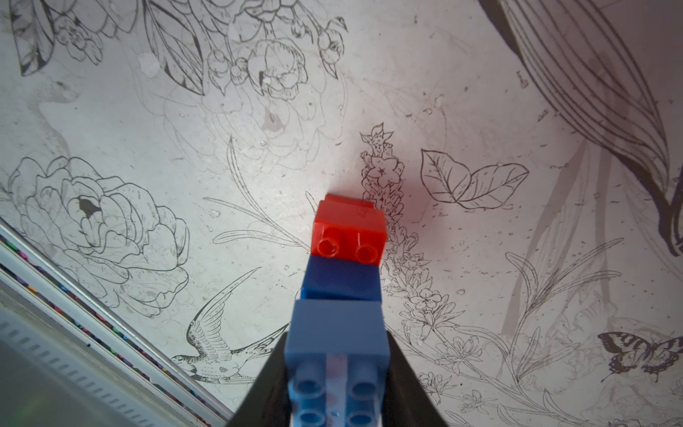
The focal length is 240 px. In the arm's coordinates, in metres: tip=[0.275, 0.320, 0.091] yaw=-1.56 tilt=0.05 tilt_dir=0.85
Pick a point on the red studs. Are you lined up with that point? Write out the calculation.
Red studs: pixel (349, 231)
Spot straight below the gripper: (337, 346)
Offset right in the image ≈ 0.004 m
Offset up in the image ≈ 0.035 m
Image right, in the arm's axes = (cos(yaw), sin(yaw)) = (cos(-1.56), sin(-1.56)) = (0.011, -1.000)
Image up, in the arm's axes = (-sin(yaw), cos(yaw)) = (1.000, 0.011)
Move = offset right × image right + offset up × image up = 0.004 × (0.011, -1.000) + 0.035 × (1.000, 0.011) = (0.035, -0.004) m
Goal = tip + move = (0.275, 0.320) + (0.035, -0.004) = (0.310, 0.316) m
Length of the move = √(0.035² + (-0.004)²) = 0.035 m
Lined up (within 0.02 m)? 0.035 ≥ 0.02, so no
